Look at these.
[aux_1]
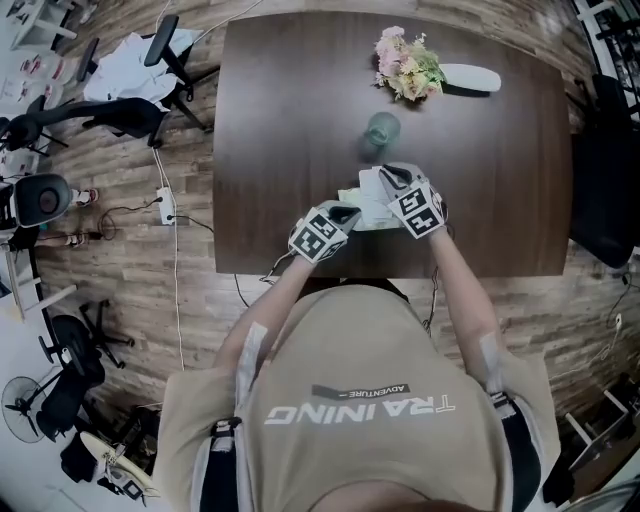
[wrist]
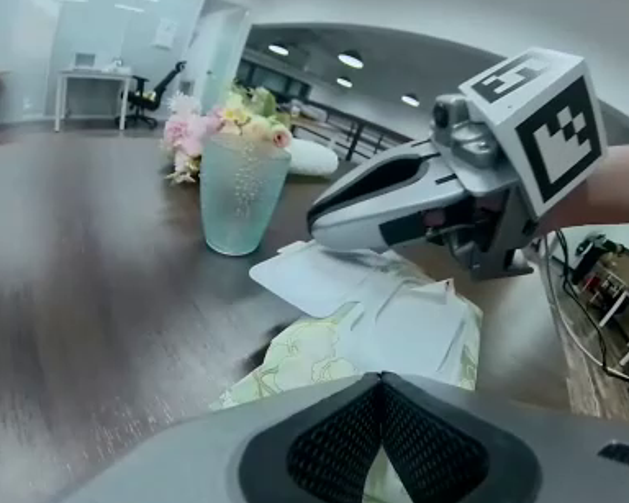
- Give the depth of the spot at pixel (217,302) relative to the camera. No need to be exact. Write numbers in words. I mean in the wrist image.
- one hundred eighty-five millimetres
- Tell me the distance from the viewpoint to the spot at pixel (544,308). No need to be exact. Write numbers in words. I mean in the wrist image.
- three hundred twenty-eight millimetres
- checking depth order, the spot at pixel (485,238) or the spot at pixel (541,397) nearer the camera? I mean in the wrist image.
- the spot at pixel (485,238)
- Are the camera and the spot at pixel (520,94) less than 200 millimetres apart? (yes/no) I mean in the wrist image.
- yes
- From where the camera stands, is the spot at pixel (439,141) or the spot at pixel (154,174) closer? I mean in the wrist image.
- the spot at pixel (439,141)
